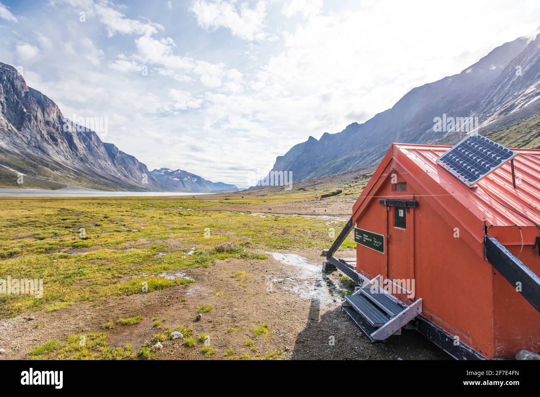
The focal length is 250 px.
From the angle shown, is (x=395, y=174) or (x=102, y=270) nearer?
(x=395, y=174)

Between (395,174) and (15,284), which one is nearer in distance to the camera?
(395,174)

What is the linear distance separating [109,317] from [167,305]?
2.14 m

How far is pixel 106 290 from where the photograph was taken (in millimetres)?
12320

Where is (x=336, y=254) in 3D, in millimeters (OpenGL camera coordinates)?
(5076, -4285, -18672)

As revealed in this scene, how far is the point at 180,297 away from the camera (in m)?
11.4

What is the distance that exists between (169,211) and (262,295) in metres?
56.4

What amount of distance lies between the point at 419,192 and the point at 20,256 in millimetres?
26362

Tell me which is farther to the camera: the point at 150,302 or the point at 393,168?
the point at 150,302

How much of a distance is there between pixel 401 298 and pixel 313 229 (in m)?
22.1

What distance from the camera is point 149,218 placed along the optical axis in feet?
151

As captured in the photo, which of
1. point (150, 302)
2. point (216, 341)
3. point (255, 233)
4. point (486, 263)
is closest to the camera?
point (486, 263)

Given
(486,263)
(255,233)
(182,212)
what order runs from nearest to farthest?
(486,263)
(255,233)
(182,212)

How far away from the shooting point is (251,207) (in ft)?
246

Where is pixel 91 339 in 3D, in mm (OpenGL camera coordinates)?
(-5850, -4613, -8023)

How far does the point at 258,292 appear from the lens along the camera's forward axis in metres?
11.9

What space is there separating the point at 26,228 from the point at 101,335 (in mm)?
36077

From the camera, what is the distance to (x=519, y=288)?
14.9 feet

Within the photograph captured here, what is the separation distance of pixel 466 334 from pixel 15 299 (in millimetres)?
16993

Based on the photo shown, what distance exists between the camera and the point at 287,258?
18.2m

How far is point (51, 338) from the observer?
8109 millimetres

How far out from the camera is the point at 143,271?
49.9ft

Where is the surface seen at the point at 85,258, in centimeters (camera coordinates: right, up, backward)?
(-1356, -442, -1805)
